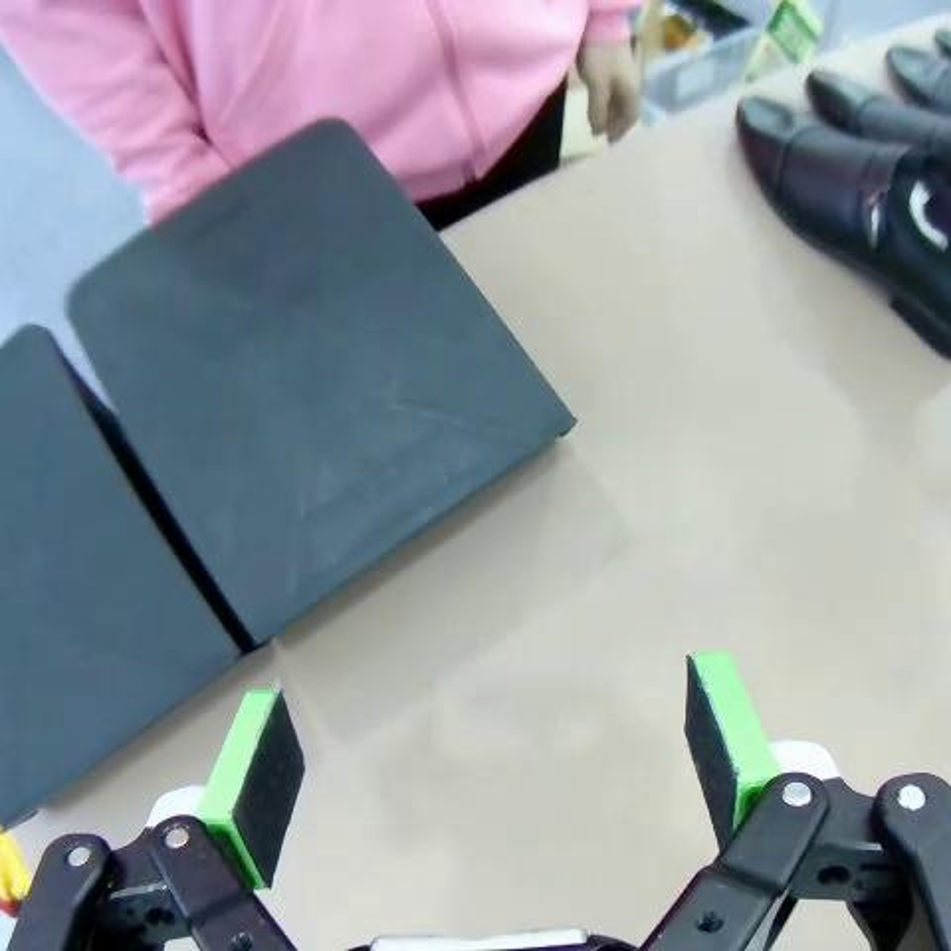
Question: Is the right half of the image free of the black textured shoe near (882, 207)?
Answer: no

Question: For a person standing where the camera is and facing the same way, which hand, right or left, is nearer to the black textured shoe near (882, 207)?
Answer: right

